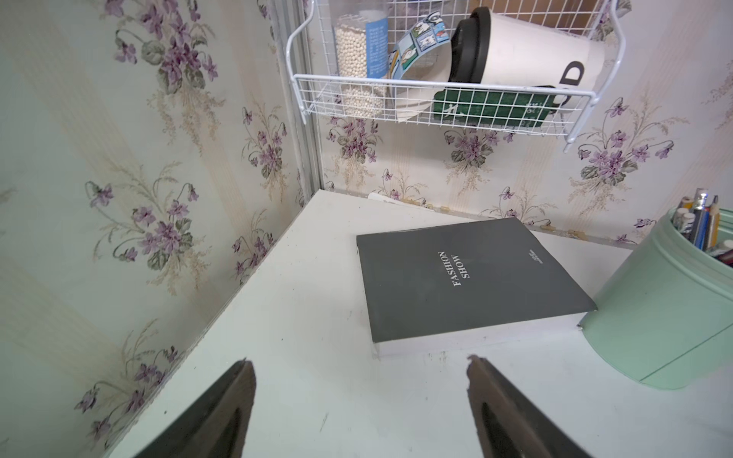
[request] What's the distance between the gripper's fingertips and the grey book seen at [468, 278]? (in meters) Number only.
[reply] 0.285
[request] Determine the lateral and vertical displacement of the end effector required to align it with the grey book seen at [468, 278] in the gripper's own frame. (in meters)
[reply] 0.142 to the right; 0.125 down
